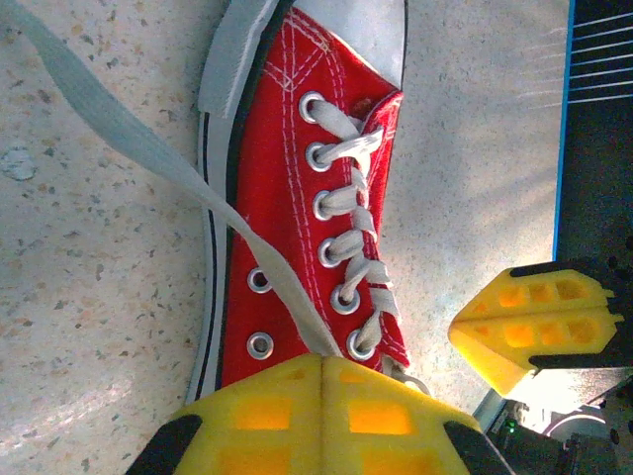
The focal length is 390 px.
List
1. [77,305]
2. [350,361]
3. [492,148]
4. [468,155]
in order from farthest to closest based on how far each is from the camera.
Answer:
[492,148]
[468,155]
[77,305]
[350,361]

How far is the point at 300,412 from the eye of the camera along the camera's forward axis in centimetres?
6.6

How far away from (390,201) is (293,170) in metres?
0.129

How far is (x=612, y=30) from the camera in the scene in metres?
0.560

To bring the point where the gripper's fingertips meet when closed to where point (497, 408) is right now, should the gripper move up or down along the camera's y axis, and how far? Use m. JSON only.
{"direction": "down", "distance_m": 0.172}

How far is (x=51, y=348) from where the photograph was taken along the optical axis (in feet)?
0.366

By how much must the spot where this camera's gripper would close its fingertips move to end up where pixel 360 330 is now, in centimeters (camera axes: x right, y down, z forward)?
(1.3, -0.4, 3.1)

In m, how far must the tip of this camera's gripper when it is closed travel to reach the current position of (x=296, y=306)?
0.024

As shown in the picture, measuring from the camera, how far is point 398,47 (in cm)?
15.2

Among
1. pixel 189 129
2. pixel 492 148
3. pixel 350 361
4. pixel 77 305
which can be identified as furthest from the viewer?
pixel 492 148

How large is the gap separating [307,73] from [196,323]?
0.098 metres

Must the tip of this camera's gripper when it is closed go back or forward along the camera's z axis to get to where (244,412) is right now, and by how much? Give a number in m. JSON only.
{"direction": "back", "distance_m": 0.023}

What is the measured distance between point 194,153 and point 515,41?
1.241ft

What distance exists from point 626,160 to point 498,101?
0.369m

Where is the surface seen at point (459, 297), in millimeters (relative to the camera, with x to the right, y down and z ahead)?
(125, 53, 337)

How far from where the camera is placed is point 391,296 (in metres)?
0.131

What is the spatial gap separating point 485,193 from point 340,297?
0.282 metres

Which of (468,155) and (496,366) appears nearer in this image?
(496,366)

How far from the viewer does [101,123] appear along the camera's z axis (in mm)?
111

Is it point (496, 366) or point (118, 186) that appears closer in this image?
point (118, 186)

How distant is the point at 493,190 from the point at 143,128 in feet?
1.120

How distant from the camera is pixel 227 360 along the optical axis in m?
0.123

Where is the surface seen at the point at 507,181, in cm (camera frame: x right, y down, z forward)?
(20.2, -5.8, 40.3)

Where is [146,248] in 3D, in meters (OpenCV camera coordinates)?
(-0.057, 0.004, 0.129)

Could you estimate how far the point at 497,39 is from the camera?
1.124 feet

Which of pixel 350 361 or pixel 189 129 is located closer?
pixel 350 361

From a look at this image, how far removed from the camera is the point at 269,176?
0.118 m
